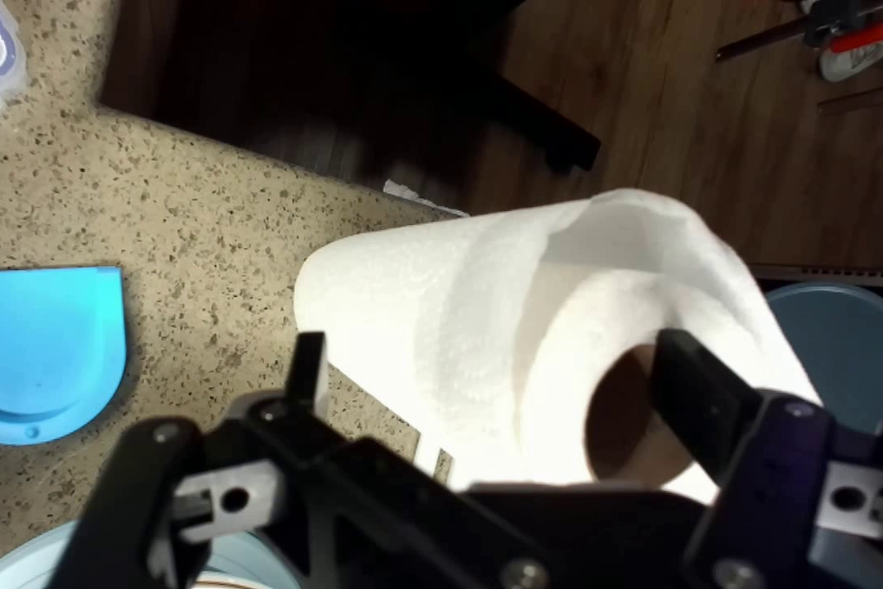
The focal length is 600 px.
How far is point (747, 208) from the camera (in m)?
1.650
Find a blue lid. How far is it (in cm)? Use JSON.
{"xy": [21, 365], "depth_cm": 35.4}
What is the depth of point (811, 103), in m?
1.702
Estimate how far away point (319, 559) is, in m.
0.098
